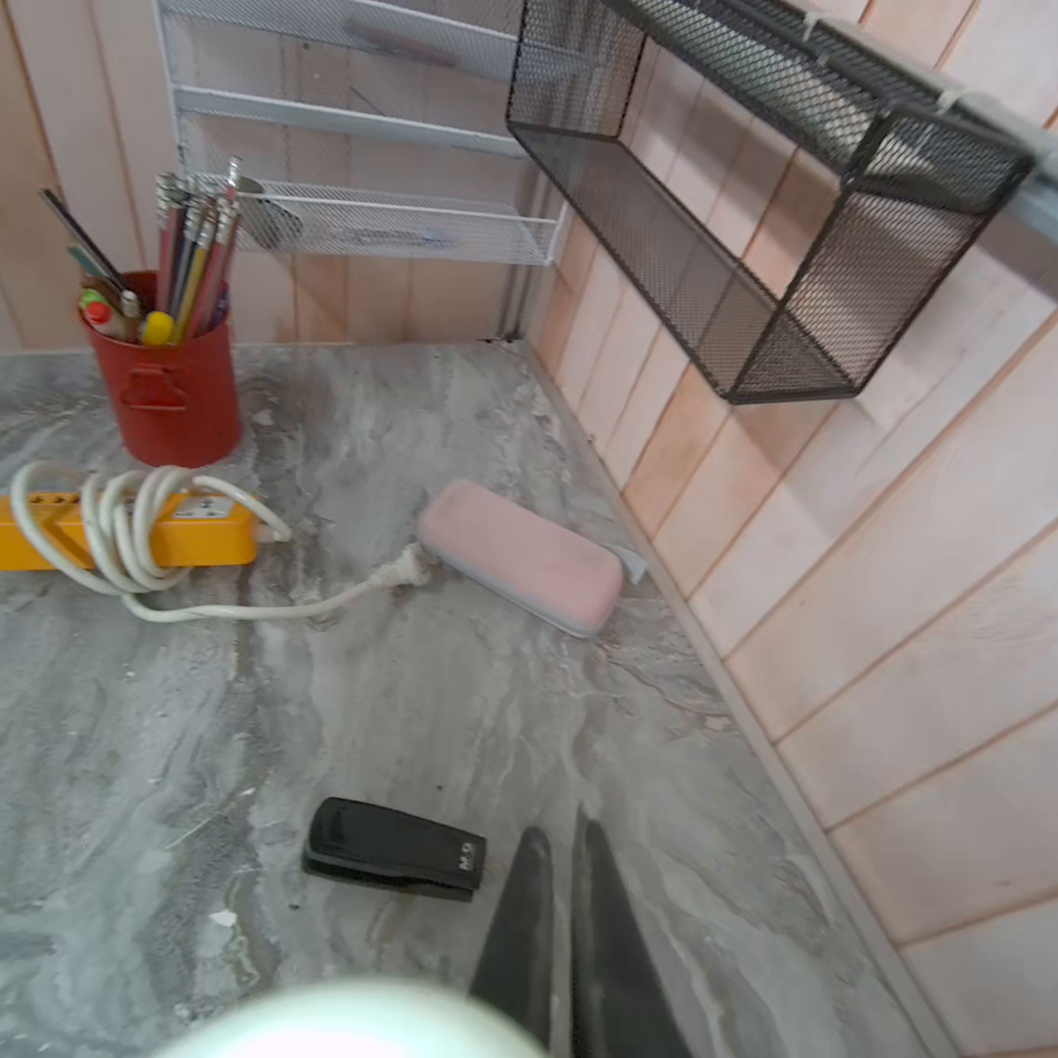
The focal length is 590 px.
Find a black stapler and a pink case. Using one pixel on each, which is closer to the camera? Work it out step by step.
Black stapler: pixel (395, 848), depth ~ 32.7 cm
Pink case: pixel (518, 554), depth ~ 48.8 cm
Depths: 32.7 < 48.8
Closer to the camera: black stapler
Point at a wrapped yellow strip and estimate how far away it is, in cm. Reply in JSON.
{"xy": [120, 537], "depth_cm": 37.3}
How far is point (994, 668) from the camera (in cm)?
35.8
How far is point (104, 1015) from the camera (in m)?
0.29
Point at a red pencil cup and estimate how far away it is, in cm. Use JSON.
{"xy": [176, 385], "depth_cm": 43.8}
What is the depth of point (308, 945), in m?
0.32
